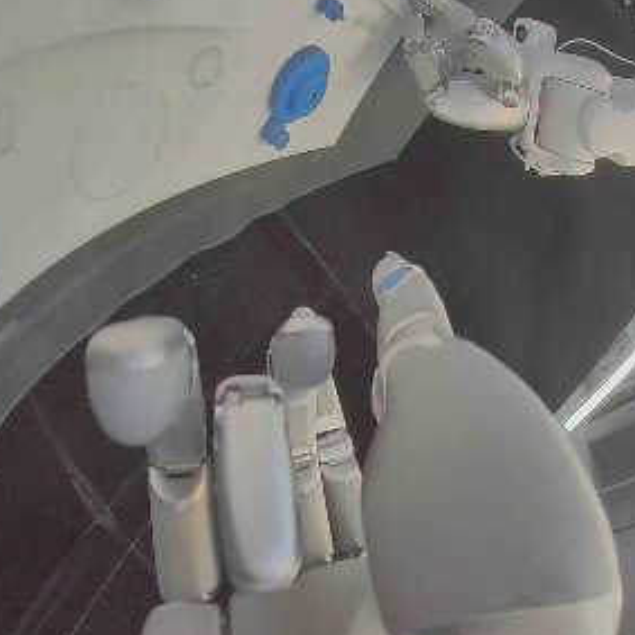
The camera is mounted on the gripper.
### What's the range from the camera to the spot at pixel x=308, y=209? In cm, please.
about 94.2 centimeters

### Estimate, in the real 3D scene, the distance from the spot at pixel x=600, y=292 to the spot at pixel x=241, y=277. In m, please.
about 1.104 meters

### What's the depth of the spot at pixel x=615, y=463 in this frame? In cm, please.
about 161.1 centimeters

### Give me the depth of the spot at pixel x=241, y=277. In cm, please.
about 87.5 centimeters

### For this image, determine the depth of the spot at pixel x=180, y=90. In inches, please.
about 6.7 inches

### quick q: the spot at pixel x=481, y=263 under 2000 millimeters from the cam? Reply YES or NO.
YES

